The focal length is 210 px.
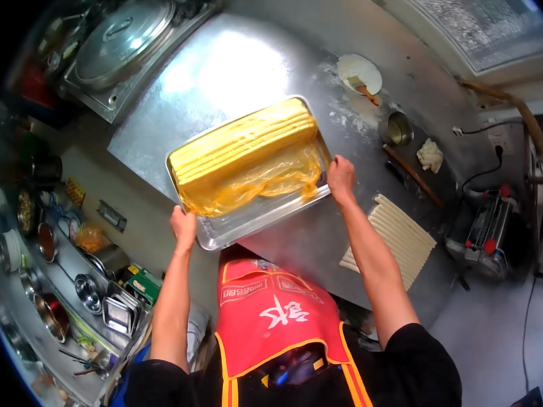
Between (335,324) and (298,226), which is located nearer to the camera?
(335,324)

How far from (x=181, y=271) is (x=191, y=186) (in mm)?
246

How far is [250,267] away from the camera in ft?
1.979

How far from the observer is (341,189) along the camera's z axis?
1.705 ft

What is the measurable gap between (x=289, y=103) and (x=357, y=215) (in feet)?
1.287

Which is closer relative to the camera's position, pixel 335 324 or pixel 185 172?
pixel 335 324

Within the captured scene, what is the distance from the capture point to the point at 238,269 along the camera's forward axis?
59.8cm

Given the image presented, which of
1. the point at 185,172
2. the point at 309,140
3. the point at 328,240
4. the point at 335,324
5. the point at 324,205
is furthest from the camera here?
the point at 324,205

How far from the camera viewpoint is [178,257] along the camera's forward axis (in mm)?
467

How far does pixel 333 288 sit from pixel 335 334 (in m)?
0.430

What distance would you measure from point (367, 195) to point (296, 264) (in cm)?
34.8

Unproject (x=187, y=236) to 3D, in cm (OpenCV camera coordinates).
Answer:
(-22.0, 8.4, 50.7)

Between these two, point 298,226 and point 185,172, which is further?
point 298,226

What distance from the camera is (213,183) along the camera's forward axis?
0.594 meters

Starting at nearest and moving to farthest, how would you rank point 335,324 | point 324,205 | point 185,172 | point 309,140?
1. point 335,324
2. point 185,172
3. point 309,140
4. point 324,205

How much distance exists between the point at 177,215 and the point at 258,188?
0.255 meters

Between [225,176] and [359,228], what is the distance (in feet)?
1.291

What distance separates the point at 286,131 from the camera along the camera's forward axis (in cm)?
57.9

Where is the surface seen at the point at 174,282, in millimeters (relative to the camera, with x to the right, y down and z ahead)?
(-228, 178, 419)

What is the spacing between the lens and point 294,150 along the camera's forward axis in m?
0.621

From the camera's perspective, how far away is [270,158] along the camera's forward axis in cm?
61.3

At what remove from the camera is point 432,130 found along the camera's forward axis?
0.662 meters

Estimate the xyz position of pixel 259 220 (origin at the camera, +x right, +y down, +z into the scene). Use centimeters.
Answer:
(-3.7, 5.3, 63.5)
